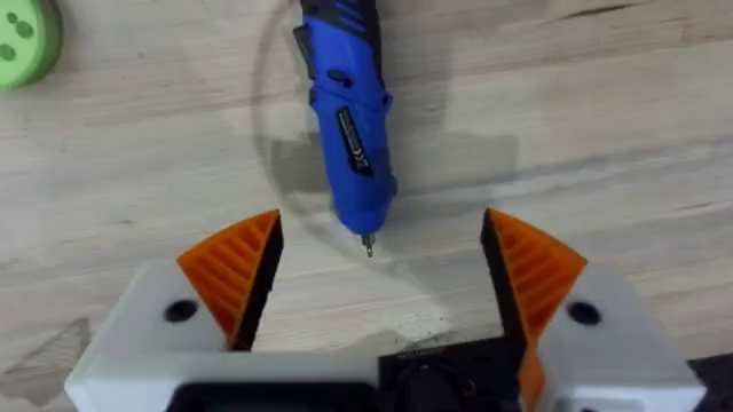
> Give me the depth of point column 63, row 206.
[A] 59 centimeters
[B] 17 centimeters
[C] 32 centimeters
[C]
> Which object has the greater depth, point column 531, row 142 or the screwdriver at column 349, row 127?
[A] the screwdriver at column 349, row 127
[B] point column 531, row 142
[B]
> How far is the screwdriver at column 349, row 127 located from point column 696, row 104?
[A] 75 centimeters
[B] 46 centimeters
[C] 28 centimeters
[C]
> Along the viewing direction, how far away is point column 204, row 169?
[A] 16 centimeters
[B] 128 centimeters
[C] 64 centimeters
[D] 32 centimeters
[D]
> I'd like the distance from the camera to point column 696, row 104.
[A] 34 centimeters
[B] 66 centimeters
[A]
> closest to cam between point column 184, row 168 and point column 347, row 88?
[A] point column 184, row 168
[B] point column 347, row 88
[B]
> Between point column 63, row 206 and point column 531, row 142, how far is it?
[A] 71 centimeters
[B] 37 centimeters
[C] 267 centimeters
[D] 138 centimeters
[B]
